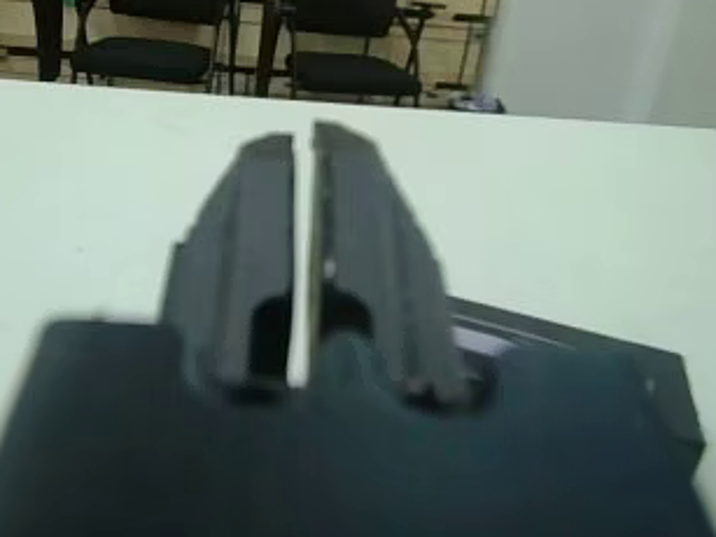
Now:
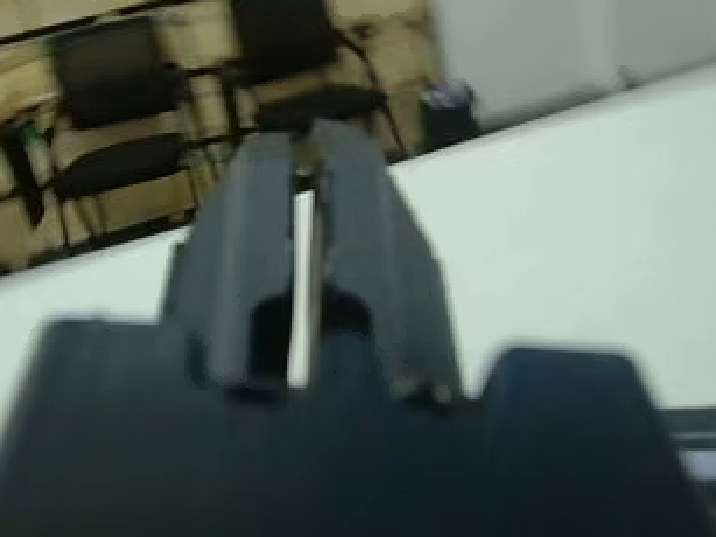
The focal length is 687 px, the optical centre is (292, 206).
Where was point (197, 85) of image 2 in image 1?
[244, 10]
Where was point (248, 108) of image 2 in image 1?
[285, 51]
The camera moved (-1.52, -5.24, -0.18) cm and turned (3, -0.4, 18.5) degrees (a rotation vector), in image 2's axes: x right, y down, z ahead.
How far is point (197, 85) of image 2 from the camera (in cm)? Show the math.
Match in image 1: (244, 10)
Lens distortion: small
With the camera's turn undone = (244, 10) rotated by (-3, 0.4, -18.5) degrees = (196, 72)
Parallax in y = 72 − 85 = -13 px
Pixels from centre = 72 − 206 = -134 px
Depth = (focal length × move down − pixels from centre × move ahead) ÷ parallax = (687 × (-5.24) − (-134) × (-0.18)) ÷ (-13) = (-3599.88 − 24.12) ÷ (-13) = -3624 ÷ (-13) = 278.8 cm
